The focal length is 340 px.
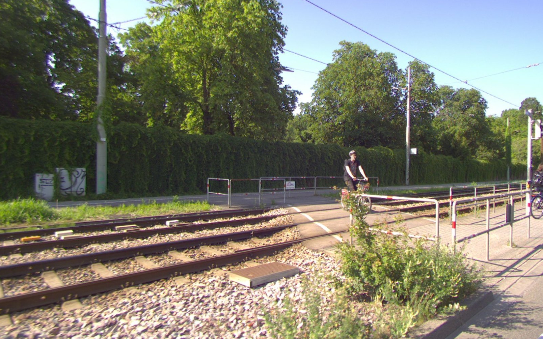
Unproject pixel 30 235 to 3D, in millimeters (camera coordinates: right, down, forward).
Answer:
(-5261, 1388, 7514)

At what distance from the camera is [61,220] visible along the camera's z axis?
28.4 ft

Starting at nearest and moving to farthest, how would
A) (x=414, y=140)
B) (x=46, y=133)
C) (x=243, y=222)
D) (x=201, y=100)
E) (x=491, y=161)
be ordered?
(x=243, y=222), (x=46, y=133), (x=201, y=100), (x=414, y=140), (x=491, y=161)

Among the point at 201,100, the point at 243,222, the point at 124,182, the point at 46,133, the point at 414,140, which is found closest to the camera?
the point at 243,222

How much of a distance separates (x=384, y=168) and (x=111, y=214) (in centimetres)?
2331

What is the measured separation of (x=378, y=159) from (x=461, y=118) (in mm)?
28083

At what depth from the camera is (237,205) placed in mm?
12592

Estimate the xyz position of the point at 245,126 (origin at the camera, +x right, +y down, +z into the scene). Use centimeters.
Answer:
(-163, -262, 2148)

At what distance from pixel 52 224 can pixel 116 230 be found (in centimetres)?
161

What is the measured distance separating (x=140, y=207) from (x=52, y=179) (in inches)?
172

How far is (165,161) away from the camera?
1575cm

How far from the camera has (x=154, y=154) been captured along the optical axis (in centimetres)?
1541

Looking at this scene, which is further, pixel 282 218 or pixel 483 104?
pixel 483 104

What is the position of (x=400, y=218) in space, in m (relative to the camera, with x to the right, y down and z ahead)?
(3.73, 1.37, 9.56)

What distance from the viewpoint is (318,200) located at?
15.2 metres

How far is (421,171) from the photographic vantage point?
107ft

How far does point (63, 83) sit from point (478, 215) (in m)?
22.1

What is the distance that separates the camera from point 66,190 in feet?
42.8

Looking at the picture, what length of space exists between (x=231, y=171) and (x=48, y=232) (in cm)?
1085

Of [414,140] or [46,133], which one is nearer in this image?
[46,133]

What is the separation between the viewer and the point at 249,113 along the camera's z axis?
2133 cm

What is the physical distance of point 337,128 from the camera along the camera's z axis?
40.5m

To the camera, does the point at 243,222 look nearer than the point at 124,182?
Yes
